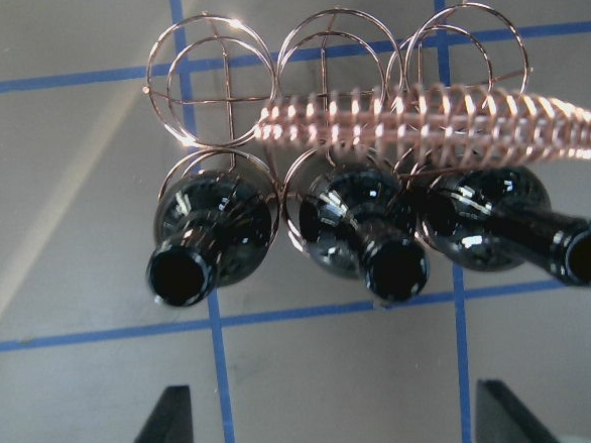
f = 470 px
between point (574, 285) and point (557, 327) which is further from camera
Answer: point (557, 327)
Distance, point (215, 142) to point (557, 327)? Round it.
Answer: 0.38m
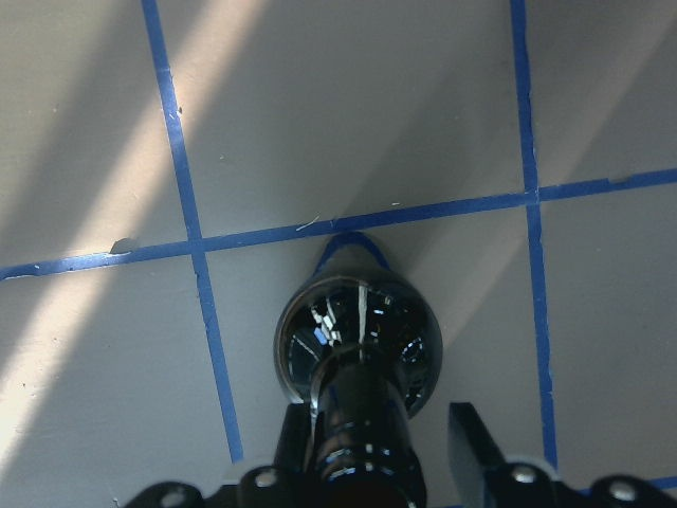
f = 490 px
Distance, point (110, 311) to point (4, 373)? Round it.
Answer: 0.10m
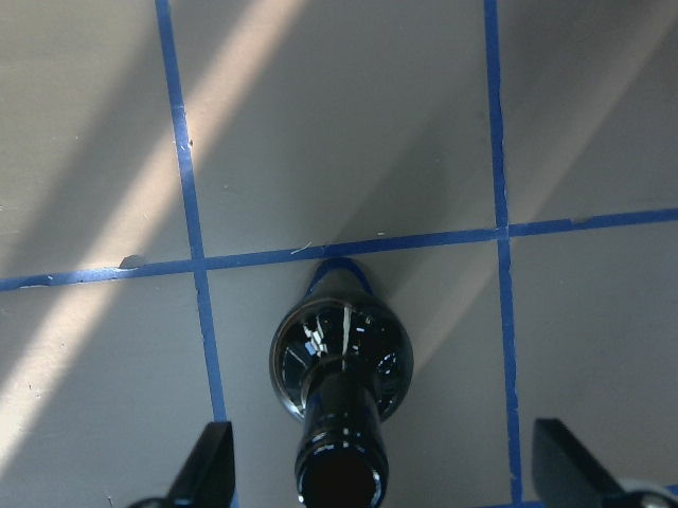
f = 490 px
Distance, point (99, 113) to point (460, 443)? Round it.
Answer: 0.39m
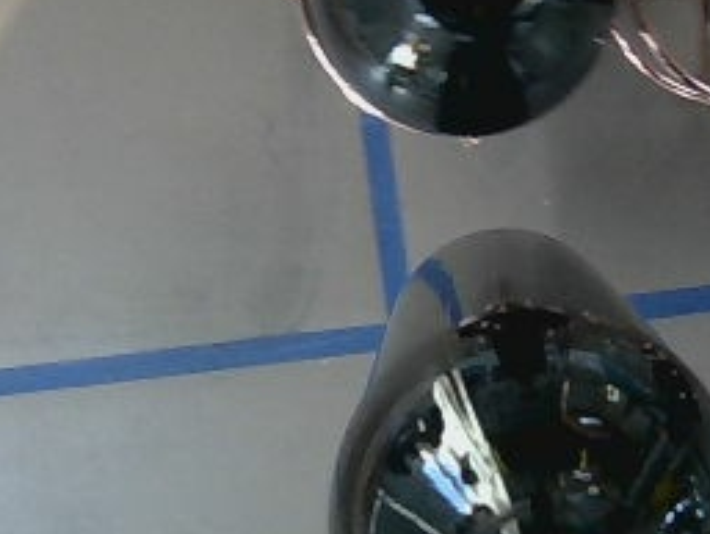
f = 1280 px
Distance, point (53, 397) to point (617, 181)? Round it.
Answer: 0.22m
